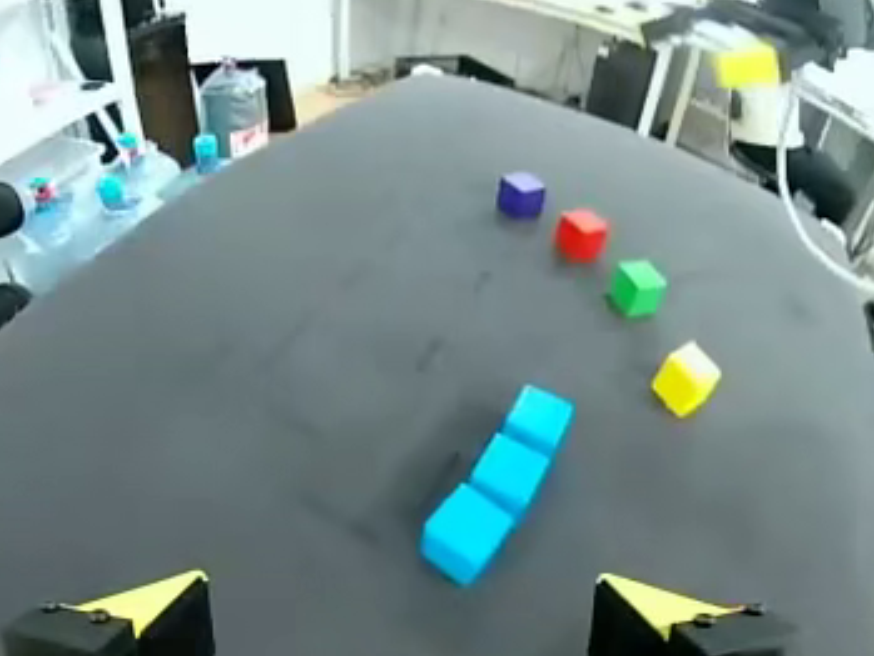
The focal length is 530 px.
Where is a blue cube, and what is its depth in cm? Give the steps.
Position in the image: (467, 529)
Edge pixels: (438, 566), (490, 501)
Apparent size = √((490 − 438)² + (566 − 501)²) = 83 px
Actual size ≈ 3.8 cm
Distance from the camera = focal length × actual size ÷ apparent size = 530 × 3.8 ÷ 83 = 24.3 cm
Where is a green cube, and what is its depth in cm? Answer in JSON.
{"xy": [639, 284], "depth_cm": 35.2}
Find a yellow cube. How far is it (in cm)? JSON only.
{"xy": [689, 376], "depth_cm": 29.7}
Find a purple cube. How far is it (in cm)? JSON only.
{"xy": [522, 191], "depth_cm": 42.5}
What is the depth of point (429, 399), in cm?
31.2
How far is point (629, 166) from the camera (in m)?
0.555
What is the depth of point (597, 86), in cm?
197.0
